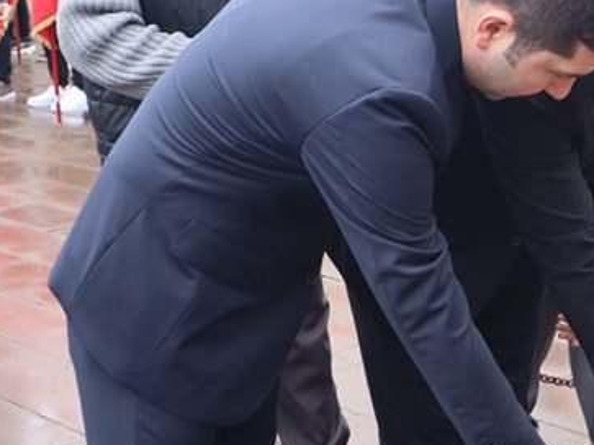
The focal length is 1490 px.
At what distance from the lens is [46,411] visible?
4545 millimetres

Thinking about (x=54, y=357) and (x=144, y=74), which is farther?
(x=54, y=357)

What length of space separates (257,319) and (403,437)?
57cm

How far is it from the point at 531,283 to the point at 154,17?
1197mm

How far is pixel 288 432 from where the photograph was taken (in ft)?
12.3

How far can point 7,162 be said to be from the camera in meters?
8.58

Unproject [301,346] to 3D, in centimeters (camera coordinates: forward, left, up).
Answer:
(374, -1, -31)

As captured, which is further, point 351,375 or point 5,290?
point 5,290

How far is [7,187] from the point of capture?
312 inches

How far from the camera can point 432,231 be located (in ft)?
7.17

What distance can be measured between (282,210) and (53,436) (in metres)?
2.13

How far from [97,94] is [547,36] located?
182 cm

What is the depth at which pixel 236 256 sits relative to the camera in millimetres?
2443

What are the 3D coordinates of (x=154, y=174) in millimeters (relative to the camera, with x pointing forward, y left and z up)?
(2452, 228, 78)

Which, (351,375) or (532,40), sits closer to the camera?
(532,40)

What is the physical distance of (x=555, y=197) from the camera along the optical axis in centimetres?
242

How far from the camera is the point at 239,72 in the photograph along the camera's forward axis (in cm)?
227

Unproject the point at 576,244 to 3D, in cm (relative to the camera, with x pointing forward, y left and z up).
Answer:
(245, -46, -4)

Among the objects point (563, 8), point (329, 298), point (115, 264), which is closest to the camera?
point (563, 8)

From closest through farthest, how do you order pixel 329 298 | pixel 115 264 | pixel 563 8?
1. pixel 563 8
2. pixel 115 264
3. pixel 329 298

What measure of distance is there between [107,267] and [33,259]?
157 inches

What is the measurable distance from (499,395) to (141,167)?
0.70 m

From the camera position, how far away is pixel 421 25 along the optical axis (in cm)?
217
